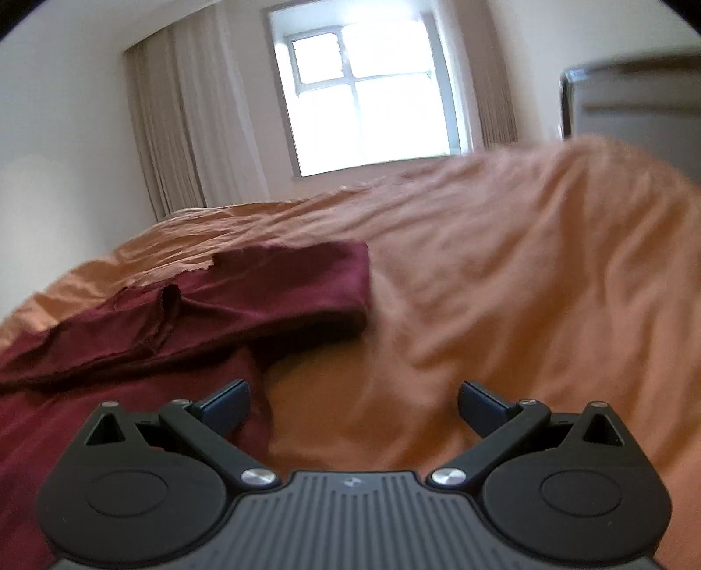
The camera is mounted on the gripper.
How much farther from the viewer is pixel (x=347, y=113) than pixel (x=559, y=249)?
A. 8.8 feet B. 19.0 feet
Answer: A. 8.8 feet
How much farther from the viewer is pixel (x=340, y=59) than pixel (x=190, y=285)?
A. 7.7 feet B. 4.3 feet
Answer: A. 7.7 feet
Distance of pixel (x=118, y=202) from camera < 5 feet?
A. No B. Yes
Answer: A. No
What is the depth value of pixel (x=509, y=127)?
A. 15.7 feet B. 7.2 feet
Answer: B. 7.2 feet
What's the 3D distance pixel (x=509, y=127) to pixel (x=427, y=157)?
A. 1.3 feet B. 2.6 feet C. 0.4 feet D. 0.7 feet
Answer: B. 2.6 feet
